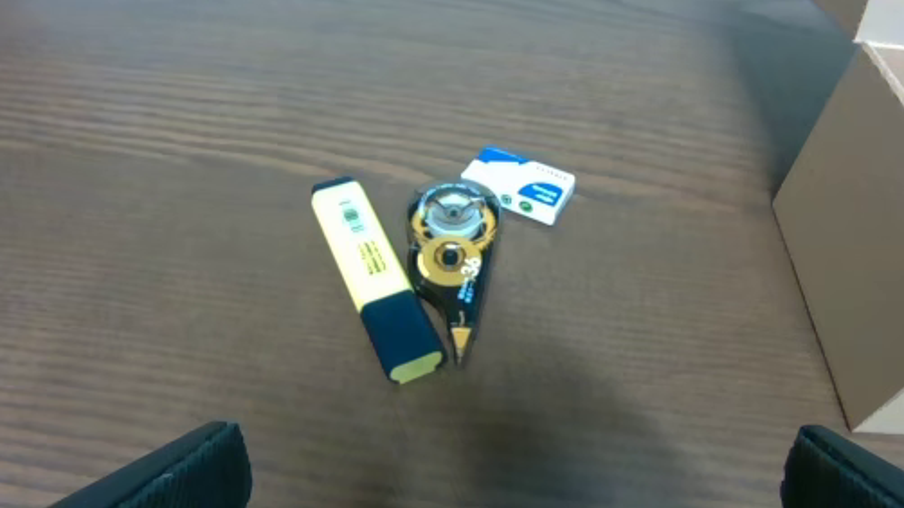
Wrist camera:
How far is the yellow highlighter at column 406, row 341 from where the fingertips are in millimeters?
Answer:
146 millimetres
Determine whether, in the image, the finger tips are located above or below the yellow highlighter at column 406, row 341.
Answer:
below
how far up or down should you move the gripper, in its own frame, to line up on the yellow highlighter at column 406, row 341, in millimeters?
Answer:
down: 64 millimetres
